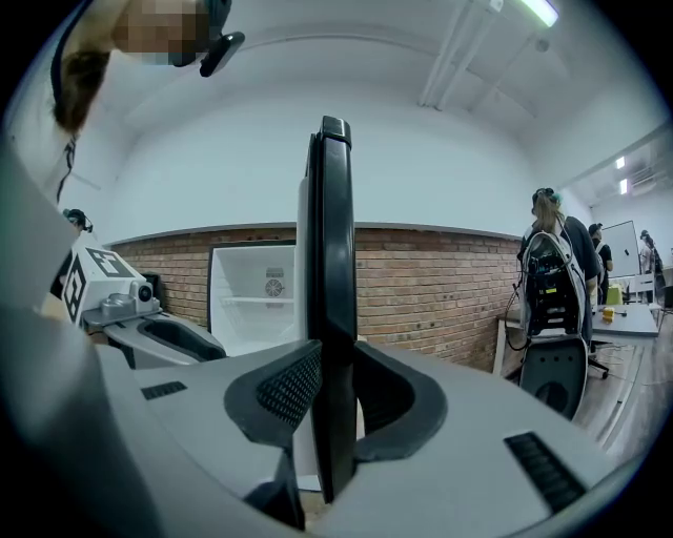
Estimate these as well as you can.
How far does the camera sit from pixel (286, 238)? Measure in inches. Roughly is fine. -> 40
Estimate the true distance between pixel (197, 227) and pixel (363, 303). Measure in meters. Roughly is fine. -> 1.23
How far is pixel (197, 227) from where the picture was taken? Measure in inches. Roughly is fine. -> 34
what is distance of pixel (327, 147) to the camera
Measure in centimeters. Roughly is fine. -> 12
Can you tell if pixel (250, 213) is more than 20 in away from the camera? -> yes
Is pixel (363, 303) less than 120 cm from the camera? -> yes
